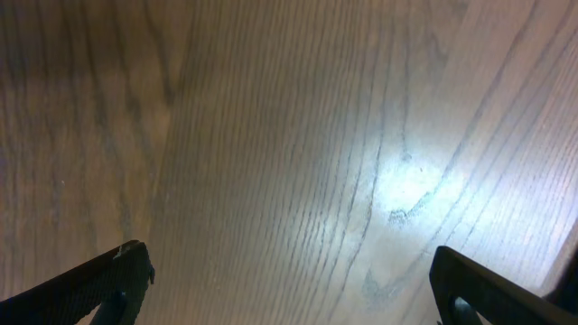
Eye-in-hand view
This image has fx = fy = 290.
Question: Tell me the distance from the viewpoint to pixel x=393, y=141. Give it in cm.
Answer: 22.3 centimeters

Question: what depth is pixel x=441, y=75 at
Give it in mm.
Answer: 215 millimeters

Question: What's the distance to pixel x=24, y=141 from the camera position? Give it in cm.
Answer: 18.8 centimeters

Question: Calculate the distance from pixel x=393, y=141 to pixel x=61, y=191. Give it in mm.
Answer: 239 millimeters

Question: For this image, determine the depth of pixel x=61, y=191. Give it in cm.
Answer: 19.9 centimeters

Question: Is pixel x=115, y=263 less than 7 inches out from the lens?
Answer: yes

